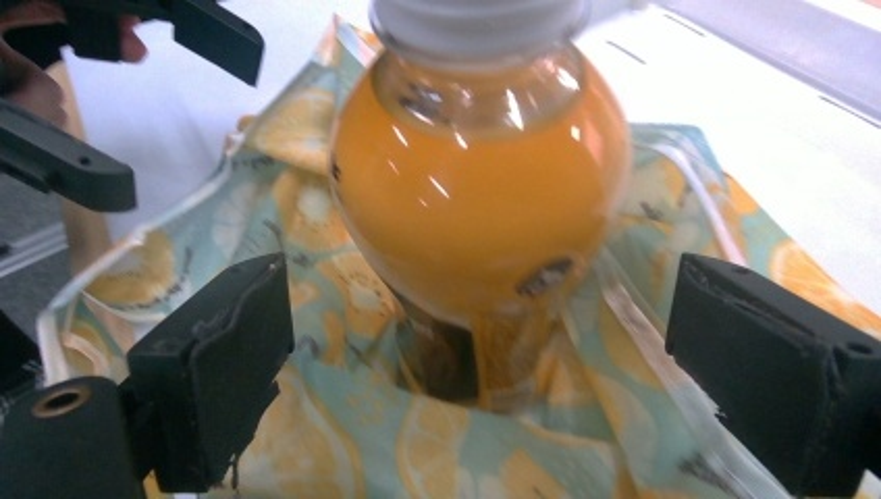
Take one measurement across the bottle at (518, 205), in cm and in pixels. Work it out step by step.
Real size ≈ 5.0 cm
Opposite edges: (339, 205), (616, 205)
Apparent size = 616 - 339 = 277 px
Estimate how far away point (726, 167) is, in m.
0.24
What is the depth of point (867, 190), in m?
0.23
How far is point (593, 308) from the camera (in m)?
0.16
